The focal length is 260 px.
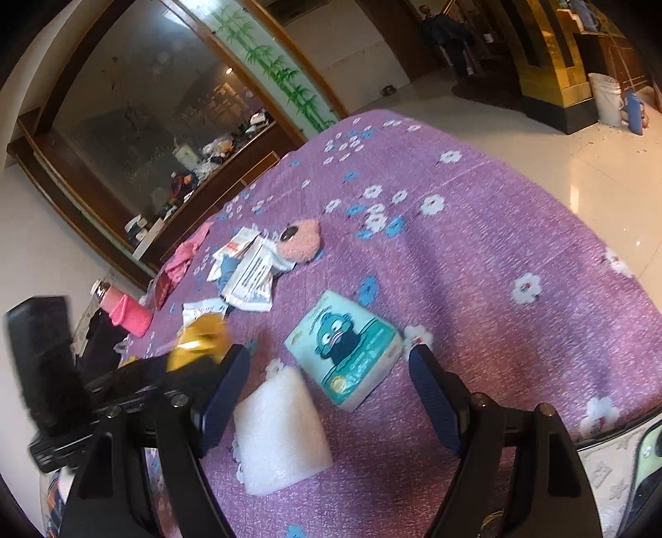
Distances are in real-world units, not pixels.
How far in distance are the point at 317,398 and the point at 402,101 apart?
3.809 metres

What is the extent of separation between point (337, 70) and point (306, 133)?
3.198m

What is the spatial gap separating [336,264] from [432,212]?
0.314 feet

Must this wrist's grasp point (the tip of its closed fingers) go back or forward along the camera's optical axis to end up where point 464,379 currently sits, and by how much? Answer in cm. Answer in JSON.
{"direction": "back", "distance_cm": 2.1}

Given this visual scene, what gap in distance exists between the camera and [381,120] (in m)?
0.416

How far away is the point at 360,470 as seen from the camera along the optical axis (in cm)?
10.9

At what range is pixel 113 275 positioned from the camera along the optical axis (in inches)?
57.35

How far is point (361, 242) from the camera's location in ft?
0.746

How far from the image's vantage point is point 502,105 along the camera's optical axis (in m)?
1.459

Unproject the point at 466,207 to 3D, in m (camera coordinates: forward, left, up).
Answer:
(0.169, -0.105, 0.054)

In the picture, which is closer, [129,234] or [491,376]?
[491,376]

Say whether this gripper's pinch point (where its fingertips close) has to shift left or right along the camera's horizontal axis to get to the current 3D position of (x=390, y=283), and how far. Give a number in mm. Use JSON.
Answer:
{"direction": "right", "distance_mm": 42}

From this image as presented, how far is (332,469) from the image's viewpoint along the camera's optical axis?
0.384ft

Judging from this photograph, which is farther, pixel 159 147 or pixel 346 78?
pixel 346 78

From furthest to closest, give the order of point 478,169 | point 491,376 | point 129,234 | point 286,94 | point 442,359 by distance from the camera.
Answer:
point 129,234
point 286,94
point 478,169
point 442,359
point 491,376

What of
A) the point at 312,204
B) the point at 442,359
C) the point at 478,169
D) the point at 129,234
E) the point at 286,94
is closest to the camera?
the point at 442,359

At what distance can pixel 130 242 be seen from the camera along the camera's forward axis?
4.071 feet

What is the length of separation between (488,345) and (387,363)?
0.058 m

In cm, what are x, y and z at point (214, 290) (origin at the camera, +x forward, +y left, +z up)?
(36.8, 17.9, -1.8)

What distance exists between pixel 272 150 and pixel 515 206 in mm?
1142

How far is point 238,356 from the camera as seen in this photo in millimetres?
103

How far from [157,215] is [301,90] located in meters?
1.153

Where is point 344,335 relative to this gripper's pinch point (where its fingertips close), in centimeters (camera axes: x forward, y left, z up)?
(2.3, -0.8, 0.2)

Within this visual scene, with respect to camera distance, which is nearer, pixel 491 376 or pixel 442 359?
pixel 491 376

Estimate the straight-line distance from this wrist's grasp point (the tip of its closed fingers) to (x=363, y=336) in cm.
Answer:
2.3

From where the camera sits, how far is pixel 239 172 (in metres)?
1.086

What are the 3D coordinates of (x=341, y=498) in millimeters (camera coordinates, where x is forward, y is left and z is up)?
(102, -6, -121)
